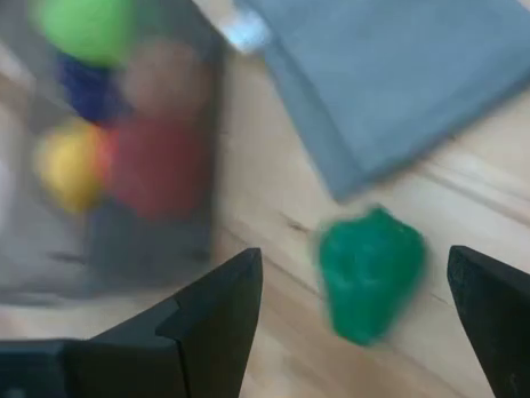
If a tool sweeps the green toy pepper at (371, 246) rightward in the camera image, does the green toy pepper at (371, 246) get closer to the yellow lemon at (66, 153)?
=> no
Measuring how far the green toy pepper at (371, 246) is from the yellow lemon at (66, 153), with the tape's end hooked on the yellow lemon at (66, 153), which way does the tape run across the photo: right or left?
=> right
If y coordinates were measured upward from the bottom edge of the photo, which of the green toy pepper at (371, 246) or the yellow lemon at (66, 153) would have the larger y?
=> the yellow lemon
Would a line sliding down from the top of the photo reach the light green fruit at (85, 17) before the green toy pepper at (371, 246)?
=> yes
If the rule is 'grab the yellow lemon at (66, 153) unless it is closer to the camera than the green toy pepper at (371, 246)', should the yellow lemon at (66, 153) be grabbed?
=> yes
